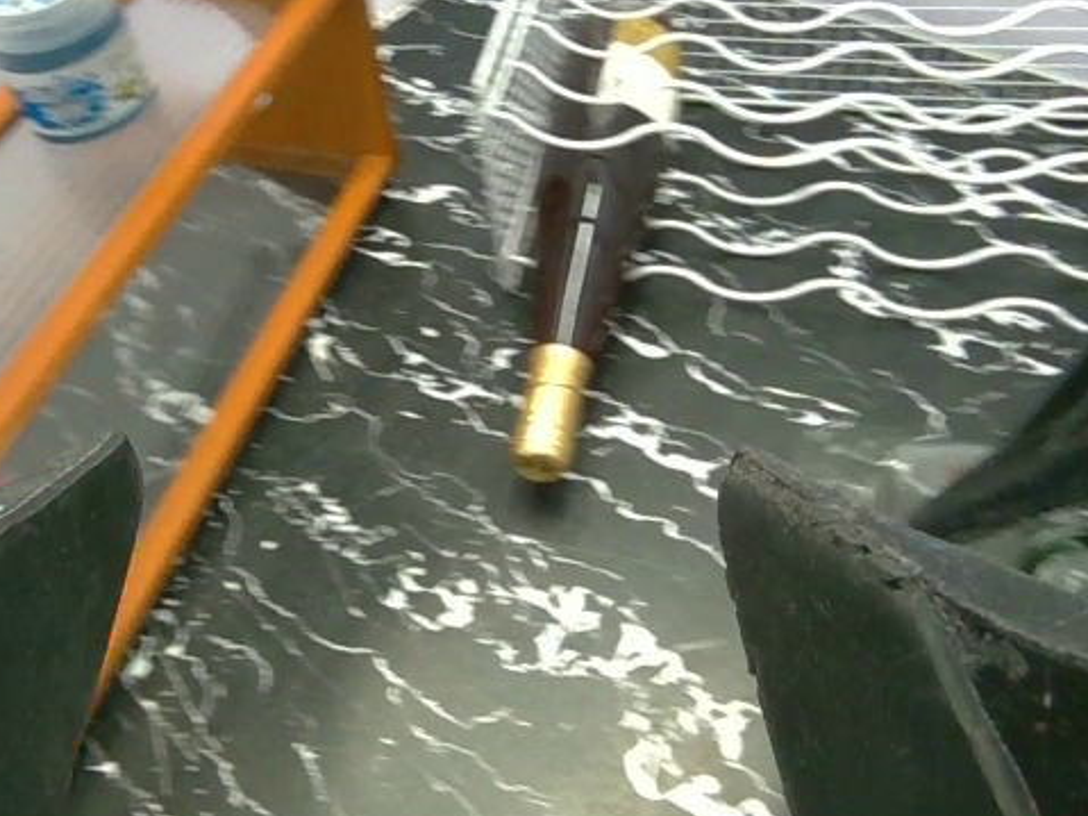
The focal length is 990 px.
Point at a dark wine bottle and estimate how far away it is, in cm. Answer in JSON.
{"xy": [591, 182], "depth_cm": 53.5}
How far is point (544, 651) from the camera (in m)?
0.44
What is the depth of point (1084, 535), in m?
0.22
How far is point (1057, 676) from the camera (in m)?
0.07
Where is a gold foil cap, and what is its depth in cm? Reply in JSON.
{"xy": [557, 364], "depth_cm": 47.9}
